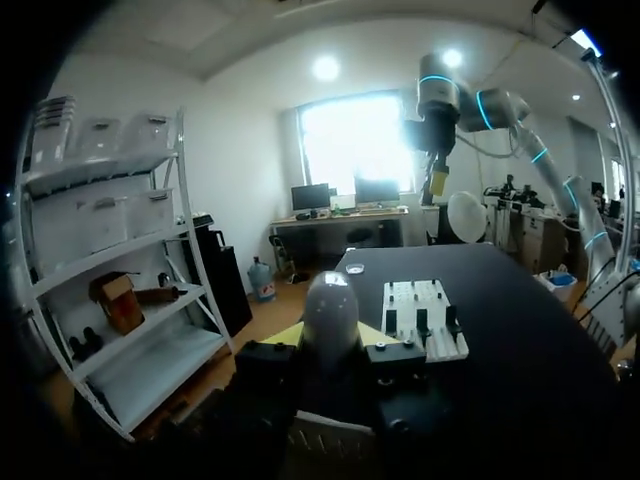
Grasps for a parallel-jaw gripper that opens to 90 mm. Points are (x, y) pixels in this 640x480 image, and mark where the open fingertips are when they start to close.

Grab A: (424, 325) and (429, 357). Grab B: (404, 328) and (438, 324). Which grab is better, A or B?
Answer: B

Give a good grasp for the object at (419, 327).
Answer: [[411, 331], [432, 330]]

